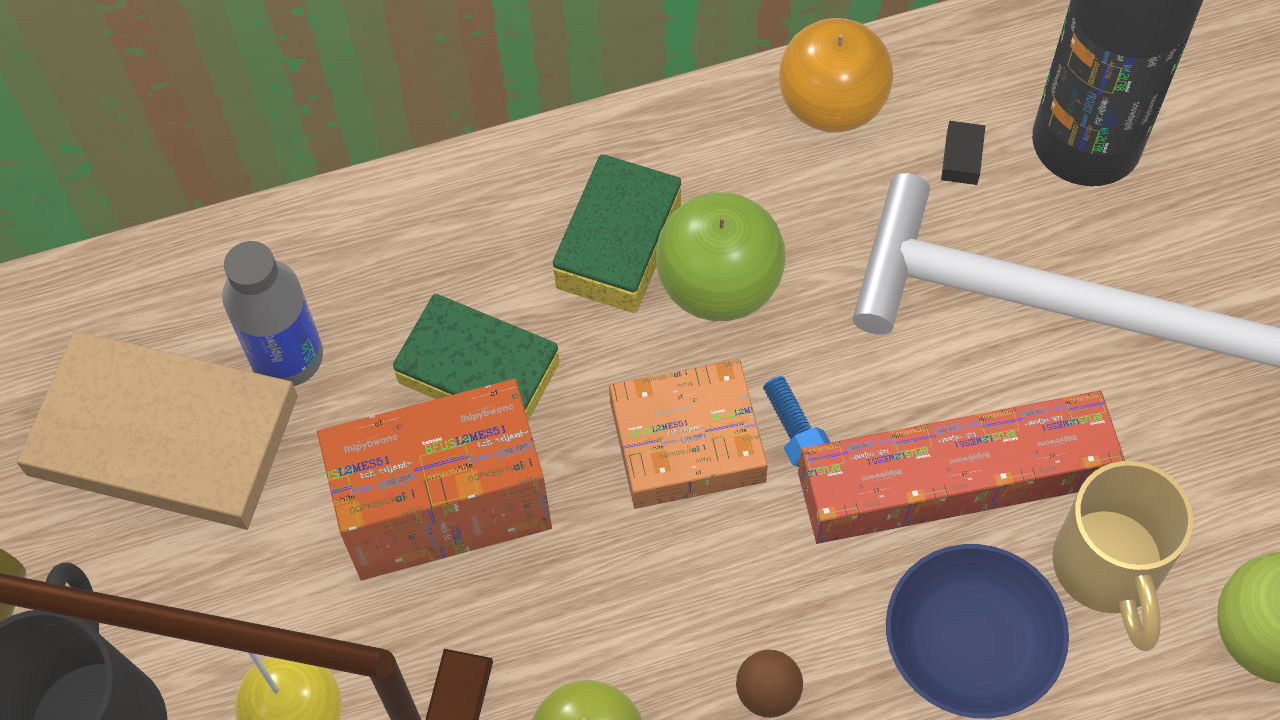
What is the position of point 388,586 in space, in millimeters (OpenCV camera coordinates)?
(-156, 140, 1202)

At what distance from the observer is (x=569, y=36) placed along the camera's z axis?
1.639 metres

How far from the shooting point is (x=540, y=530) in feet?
3.977

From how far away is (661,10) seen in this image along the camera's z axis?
1.647 meters

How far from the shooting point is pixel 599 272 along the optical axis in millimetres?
1256

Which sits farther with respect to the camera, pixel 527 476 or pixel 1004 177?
pixel 1004 177

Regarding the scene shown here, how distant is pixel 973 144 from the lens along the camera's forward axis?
4.326 feet

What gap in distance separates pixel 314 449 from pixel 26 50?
428 mm

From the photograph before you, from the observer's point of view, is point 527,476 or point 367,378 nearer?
point 527,476

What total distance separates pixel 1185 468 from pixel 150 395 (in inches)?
25.94

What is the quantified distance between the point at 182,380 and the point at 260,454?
0.247ft

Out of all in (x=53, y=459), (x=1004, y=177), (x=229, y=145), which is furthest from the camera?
(x=229, y=145)

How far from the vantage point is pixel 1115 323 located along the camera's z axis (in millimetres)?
1257

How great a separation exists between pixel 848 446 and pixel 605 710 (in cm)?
22.7

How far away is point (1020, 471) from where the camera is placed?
1185mm

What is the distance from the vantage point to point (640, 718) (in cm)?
112.1

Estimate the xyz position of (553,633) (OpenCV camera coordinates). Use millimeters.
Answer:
(-53, 167, 1186)
